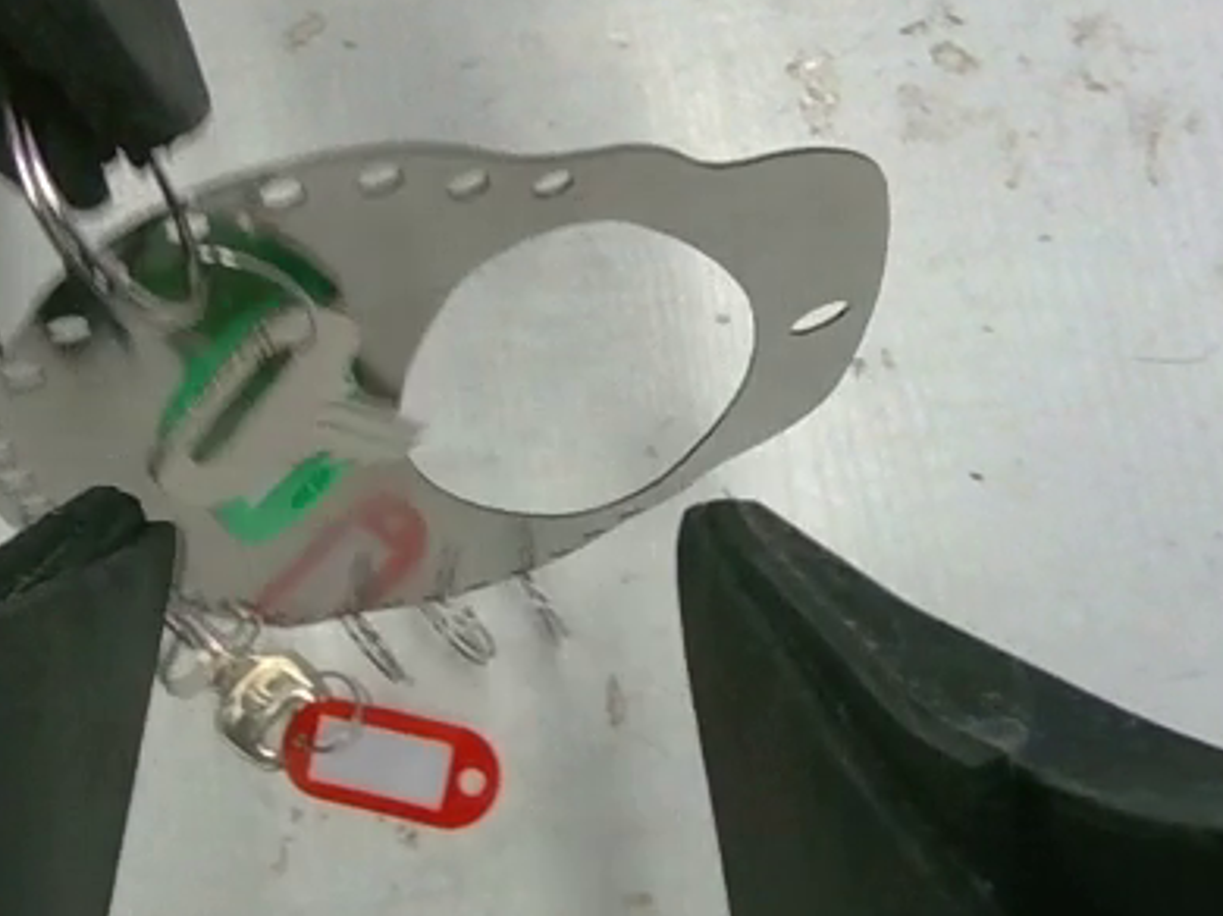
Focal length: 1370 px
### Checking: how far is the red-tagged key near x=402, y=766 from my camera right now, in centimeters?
Roughly 30.2 cm from the viewpoint.

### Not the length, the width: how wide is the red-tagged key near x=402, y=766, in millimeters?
About 22 mm across.

